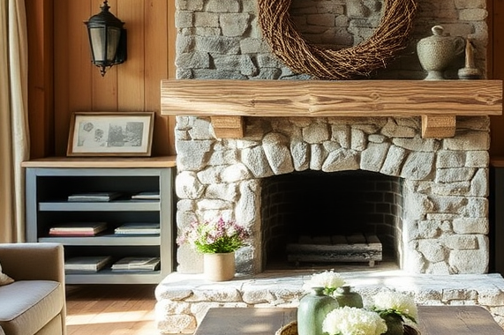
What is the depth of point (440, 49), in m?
4.902
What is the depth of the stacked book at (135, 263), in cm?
525.8
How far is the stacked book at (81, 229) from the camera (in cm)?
524.6
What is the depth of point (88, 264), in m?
5.227
